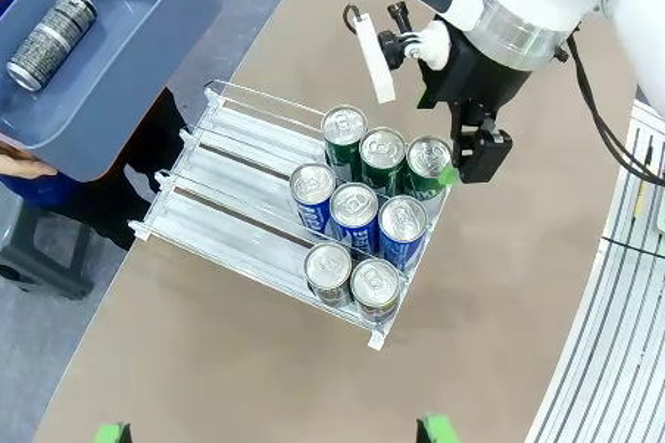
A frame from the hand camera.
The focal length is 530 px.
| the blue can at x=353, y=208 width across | 45 mm. |
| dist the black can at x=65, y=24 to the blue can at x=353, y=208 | 395 mm. |
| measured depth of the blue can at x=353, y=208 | 552 mm. |
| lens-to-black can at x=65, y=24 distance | 541 mm. |
